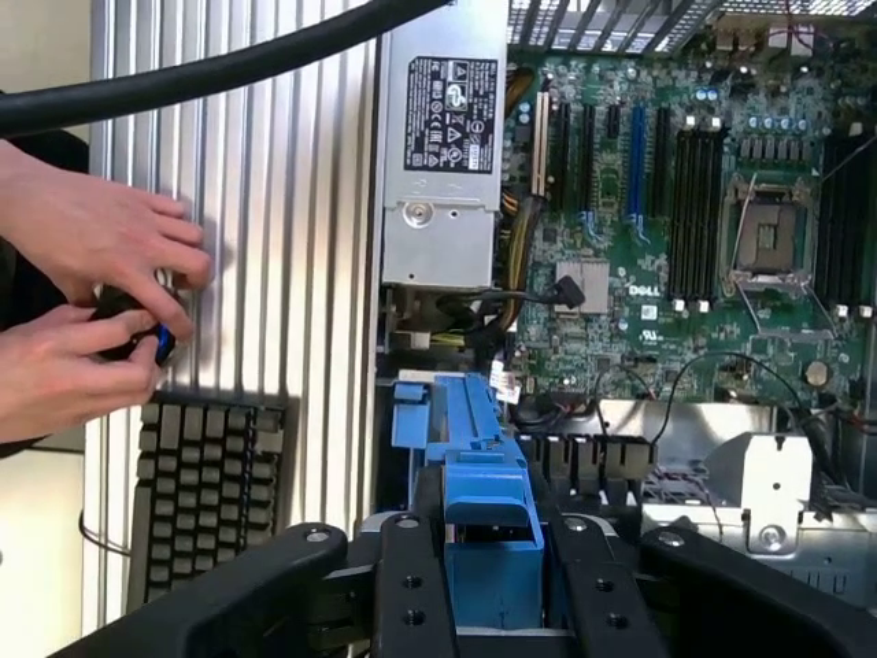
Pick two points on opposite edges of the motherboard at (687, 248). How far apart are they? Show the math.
Physical size ≈ 26.3 cm
Endpoints: (683, 368), (695, 54)
Size in the image = √((695 - 683)² + (368 - 54)²) = 314 px
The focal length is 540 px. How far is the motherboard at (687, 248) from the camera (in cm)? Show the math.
Distance = focal length × physical size / size in the image = 540 × 26.3 / 314 = 45.2 cm
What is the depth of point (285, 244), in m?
0.477
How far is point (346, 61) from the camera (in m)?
0.468
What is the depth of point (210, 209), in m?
0.475
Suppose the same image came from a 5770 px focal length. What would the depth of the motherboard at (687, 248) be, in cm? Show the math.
Distance = focal length × physical size / size in the image = 5770 × 26.3 / 314 = 483.3 cm
